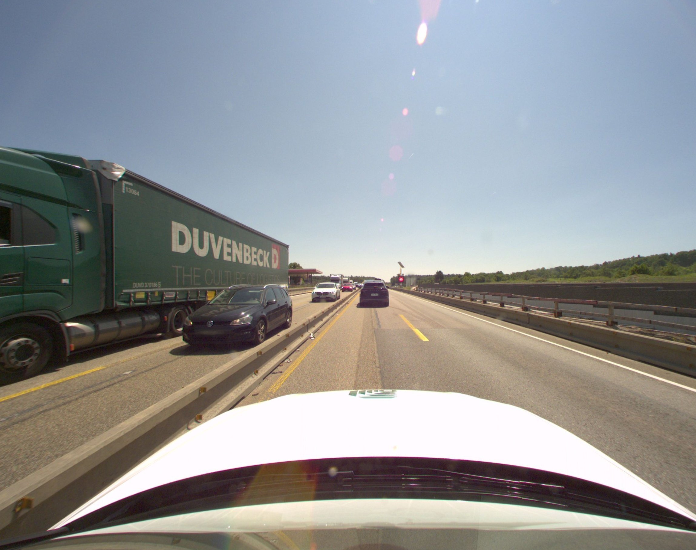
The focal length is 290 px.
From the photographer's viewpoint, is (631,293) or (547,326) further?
(631,293)

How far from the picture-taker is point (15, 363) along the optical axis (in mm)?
4909

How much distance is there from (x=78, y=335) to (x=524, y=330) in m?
11.2

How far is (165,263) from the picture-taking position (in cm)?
813

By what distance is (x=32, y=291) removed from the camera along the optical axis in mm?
5130

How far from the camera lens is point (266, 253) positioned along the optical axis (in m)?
15.8

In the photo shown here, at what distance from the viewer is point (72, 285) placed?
18.9 ft

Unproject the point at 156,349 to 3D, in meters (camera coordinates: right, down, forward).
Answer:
(-4.50, 1.75, 7.30)

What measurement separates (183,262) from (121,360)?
10.9 feet

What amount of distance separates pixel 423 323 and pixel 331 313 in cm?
430

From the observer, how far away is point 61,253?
5566 millimetres

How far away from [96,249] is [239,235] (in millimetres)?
6530

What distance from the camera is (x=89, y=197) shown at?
6.19 m

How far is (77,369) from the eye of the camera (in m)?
5.64

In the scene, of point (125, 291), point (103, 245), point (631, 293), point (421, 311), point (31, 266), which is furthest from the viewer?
point (631, 293)

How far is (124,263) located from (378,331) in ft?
21.0

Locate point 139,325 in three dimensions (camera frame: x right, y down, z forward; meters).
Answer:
(-4.99, 1.22, 7.49)

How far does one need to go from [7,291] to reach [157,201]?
377 cm

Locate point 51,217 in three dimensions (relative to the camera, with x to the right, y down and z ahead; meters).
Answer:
(-5.07, -0.98, 5.48)

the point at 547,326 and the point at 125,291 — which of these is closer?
the point at 125,291

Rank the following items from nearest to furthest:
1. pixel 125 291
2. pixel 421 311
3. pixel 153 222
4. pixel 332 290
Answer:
pixel 125 291, pixel 153 222, pixel 421 311, pixel 332 290

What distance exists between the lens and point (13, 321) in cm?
488
